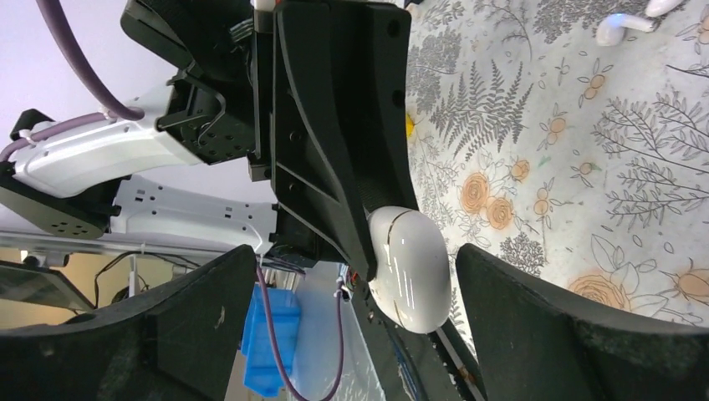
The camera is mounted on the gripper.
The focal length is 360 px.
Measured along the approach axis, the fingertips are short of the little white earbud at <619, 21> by 144 millimetres.
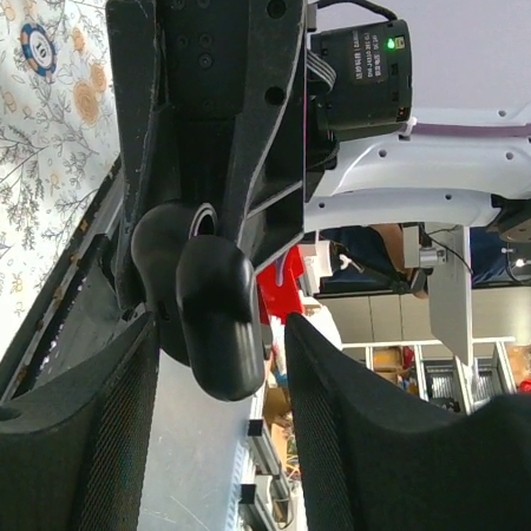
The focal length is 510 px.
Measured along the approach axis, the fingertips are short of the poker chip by 297 millimetres.
